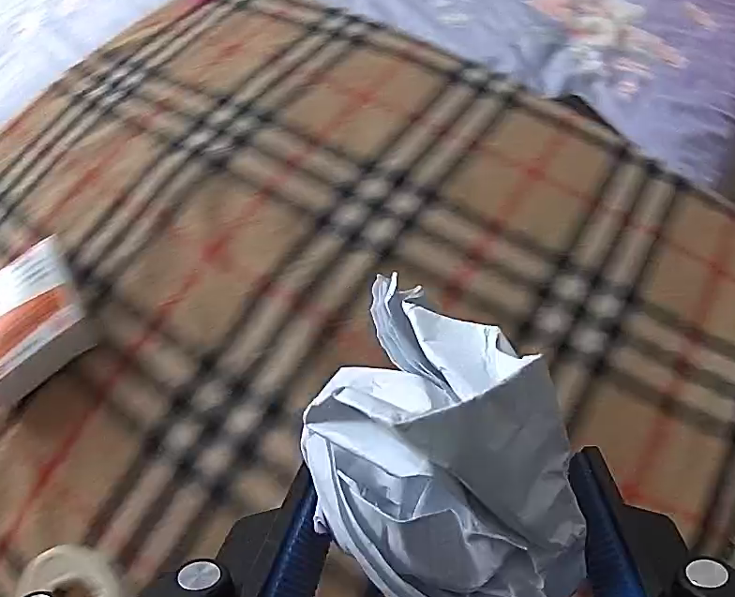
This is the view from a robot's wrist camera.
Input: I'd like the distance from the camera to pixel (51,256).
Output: 20.3 cm.
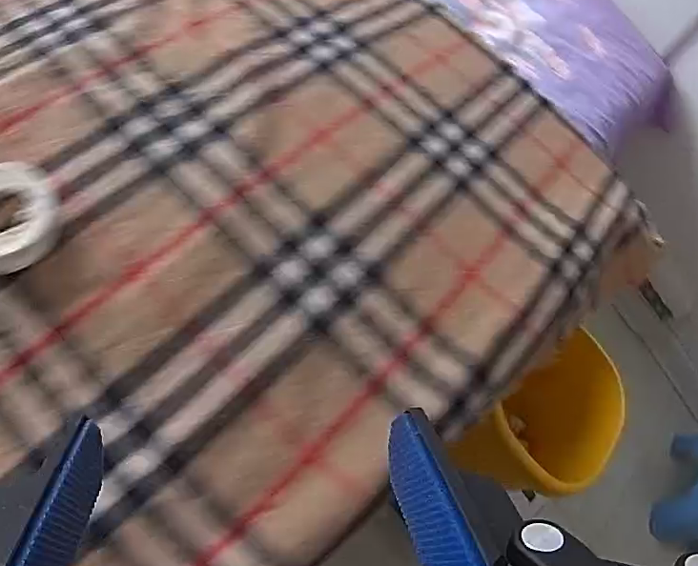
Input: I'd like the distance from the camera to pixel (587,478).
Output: 67.0 cm.
